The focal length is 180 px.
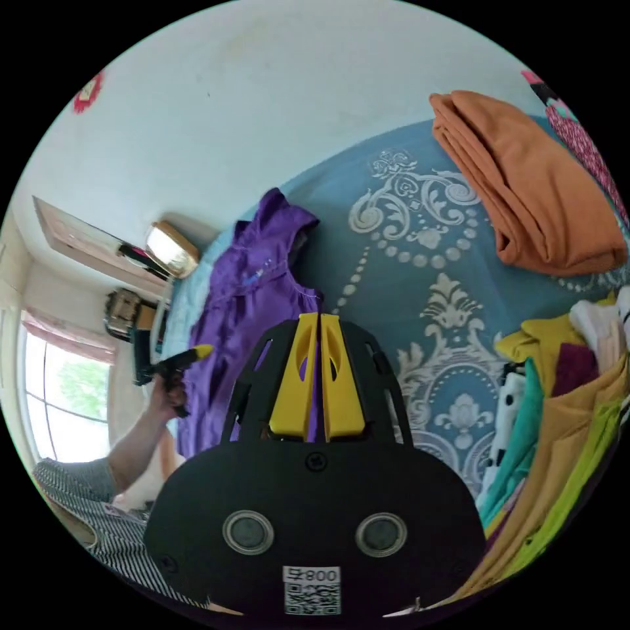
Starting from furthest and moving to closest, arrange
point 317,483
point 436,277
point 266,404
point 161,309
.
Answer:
point 161,309, point 436,277, point 266,404, point 317,483

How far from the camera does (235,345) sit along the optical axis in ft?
1.41

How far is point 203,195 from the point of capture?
24.60 inches

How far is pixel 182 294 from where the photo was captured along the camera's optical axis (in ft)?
3.25

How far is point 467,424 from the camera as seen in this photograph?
5.79 inches

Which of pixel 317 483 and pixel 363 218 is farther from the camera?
pixel 363 218

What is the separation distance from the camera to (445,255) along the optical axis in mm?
217

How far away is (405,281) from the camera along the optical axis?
0.801 ft

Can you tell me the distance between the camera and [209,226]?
0.82 meters

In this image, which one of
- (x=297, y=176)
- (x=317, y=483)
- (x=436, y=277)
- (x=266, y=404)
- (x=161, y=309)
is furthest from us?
(x=161, y=309)

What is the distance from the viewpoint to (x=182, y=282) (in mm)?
1105

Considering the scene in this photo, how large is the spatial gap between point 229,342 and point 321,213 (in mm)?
400

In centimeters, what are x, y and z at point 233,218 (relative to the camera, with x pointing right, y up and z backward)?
(-41.8, 49.1, -77.7)

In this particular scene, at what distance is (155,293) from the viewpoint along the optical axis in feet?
5.89

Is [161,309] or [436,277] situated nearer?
[436,277]

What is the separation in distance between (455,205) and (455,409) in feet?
1.00

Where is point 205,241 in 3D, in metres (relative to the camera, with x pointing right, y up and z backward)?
(-0.678, 0.462, -0.929)

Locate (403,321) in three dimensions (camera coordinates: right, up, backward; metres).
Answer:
(0.116, -0.004, -0.230)

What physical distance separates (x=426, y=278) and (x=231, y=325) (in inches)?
18.25

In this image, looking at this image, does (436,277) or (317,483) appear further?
(436,277)

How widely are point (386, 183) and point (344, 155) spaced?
252mm

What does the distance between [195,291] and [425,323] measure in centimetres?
100.3

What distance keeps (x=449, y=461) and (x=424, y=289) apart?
0.735ft
